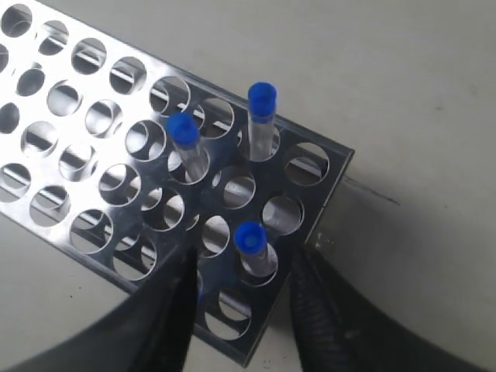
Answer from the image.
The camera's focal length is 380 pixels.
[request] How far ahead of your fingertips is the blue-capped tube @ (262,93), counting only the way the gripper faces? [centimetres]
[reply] That'd be 5 cm.
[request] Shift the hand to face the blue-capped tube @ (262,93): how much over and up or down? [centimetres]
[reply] Move the gripper 1 cm to the right and 5 cm up.
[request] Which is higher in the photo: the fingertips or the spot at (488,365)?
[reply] In the photo, the fingertips appear higher than the spot at (488,365).
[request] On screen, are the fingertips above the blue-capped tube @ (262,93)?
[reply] No.
